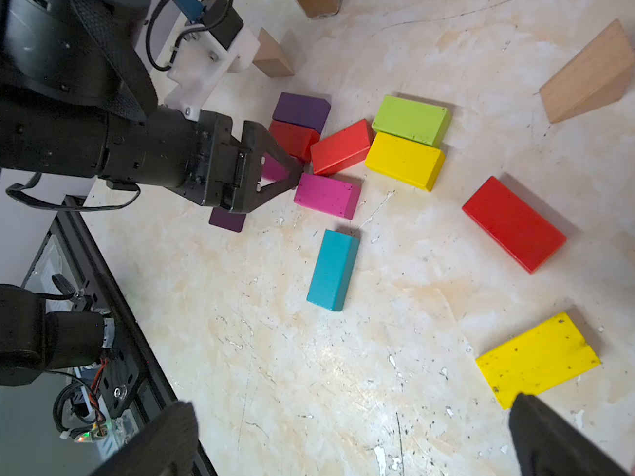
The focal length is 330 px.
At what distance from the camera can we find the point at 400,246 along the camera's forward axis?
0.264 metres

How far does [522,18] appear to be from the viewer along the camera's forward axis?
24.0 centimetres

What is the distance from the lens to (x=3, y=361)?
0.354m

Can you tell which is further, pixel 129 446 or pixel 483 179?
pixel 483 179

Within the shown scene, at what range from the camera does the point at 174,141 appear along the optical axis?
9.81 inches

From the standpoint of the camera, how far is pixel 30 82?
0.598ft

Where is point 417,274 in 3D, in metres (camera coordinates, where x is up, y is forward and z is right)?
(-0.026, 0.252, 0.079)

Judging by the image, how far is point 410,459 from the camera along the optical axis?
0.232 m

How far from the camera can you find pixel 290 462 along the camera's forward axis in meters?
0.287

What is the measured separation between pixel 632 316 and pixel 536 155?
11.1cm

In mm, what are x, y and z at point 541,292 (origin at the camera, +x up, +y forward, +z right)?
(-34, 202, 148)

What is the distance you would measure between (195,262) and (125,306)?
146mm

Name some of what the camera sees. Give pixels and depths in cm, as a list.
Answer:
- flat yellow block (539, 358): 18.5 cm

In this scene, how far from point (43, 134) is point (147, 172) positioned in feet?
0.190

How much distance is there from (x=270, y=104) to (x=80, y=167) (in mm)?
217

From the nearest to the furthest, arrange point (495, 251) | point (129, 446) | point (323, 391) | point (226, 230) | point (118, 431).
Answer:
point (129, 446) < point (495, 251) < point (323, 391) < point (226, 230) < point (118, 431)

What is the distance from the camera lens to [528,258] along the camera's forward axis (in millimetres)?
197

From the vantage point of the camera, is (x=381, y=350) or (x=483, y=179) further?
(x=381, y=350)
